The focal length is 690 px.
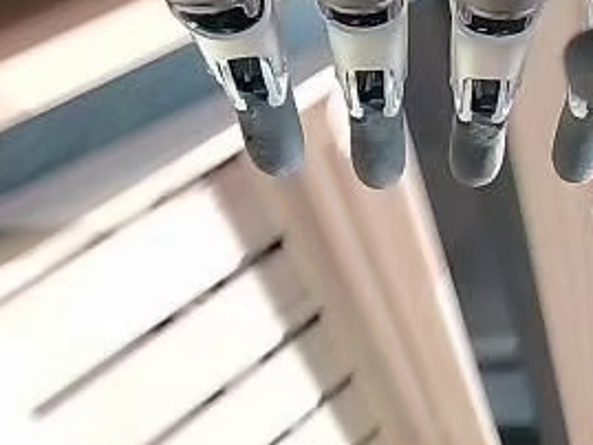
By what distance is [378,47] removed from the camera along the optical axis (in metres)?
0.144

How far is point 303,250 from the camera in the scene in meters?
0.476

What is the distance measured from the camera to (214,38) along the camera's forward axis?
5.13 inches

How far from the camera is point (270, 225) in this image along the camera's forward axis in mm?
469

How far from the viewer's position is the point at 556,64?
1.098 feet

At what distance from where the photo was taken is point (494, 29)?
0.137 m

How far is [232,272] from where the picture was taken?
46.4 cm

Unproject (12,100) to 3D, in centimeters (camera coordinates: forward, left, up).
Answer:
(25.8, 8.9, 3.8)

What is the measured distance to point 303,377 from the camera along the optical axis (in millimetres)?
492

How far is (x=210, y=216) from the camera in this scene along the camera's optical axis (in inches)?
17.90
